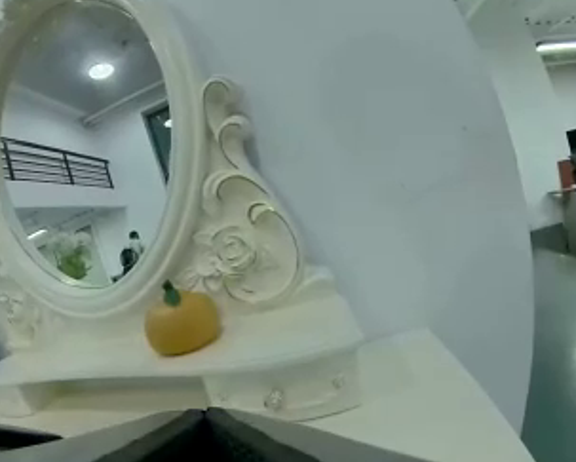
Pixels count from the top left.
### Work out how far the surface at column 84, row 213 is from the camera's viewpoint. Answer in a sentence.
From where the picture was taken, the surface at column 84, row 213 is about 45.2 cm away.

### How much is the distance from the surface at column 6, row 57 to the surface at column 181, row 272? Reply in plain English.
Straight-line distance, the surface at column 6, row 57 to the surface at column 181, row 272: 61.4 cm.

### Are the camera and the surface at column 6, row 57 more than 20 cm apart? (yes/no)
Yes

